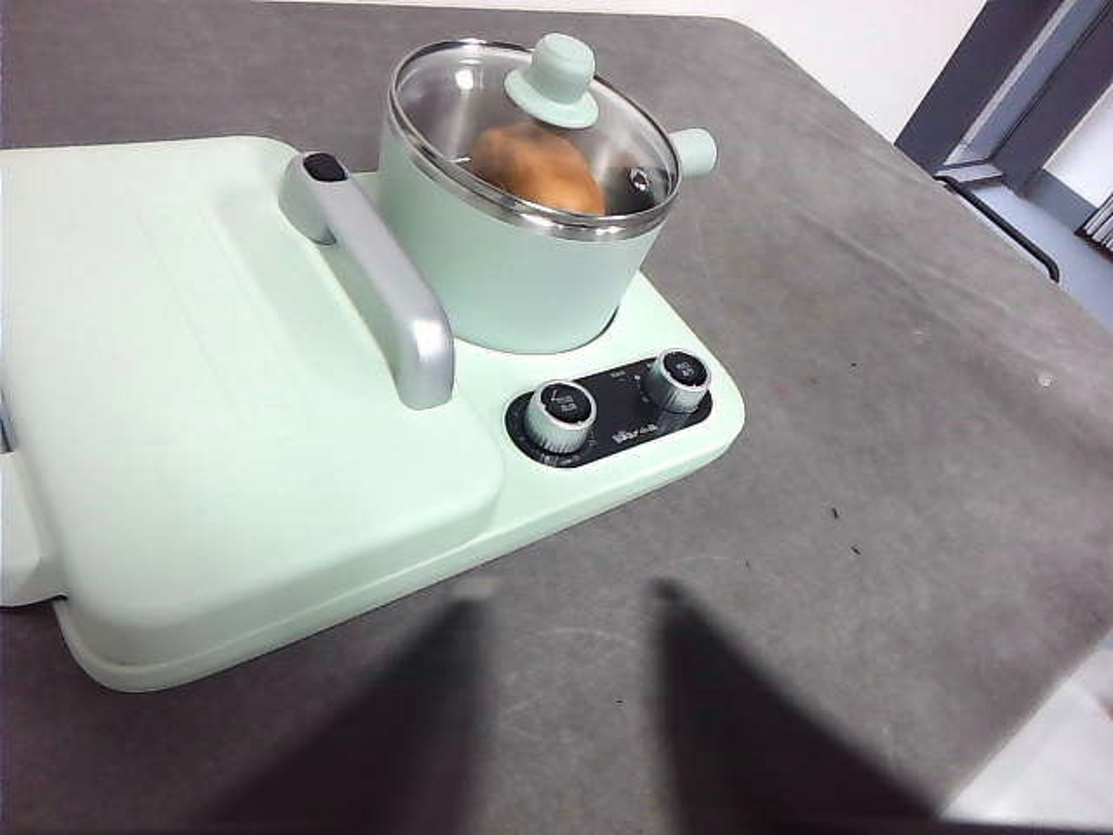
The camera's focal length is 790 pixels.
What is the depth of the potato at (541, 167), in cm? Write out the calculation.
Actual size ≈ 7.4 cm
Opposite edges: (476, 141), (603, 192)
Apparent size = √((603 - 476)² + (192 - 141)²) = 137 px
Depth = focal length × actual size / apparent size = 790 × 7.4 / 137 = 42.7 cm
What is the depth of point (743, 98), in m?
0.89
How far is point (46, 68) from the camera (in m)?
0.54
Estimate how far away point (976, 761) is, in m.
0.42
